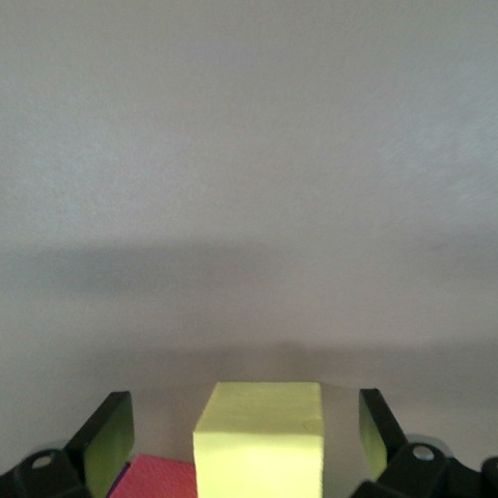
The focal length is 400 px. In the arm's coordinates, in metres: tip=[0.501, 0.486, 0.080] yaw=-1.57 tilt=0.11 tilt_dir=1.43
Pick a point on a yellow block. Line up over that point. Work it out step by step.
Yellow block: at (260, 438)
Going straight down, the gripper lands at: (269, 336)
Offset right in the image ≈ 0.003 m
Offset up in the image ≈ -0.028 m
Image right, in the arm's axes = (cos(yaw), sin(yaw)) = (cos(-1.57), sin(-1.57)) = (0.001, -1.000)
Image up, in the arm's axes = (-sin(yaw), cos(yaw)) = (1.000, 0.001)
Move = offset right × image right + offset up × image up = 0.003 × (0.001, -1.000) + (-0.028) × (1.000, 0.001) = (-0.028, -0.003) m
Target = tip + move = (0.501, 0.486) + (-0.028, -0.003) = (0.473, 0.483) m
Distance to move = √((-0.028)² + (-0.003)²) = 0.028 m
Lined up already (within 0.02 m)? 0.028 ≥ 0.02, so no
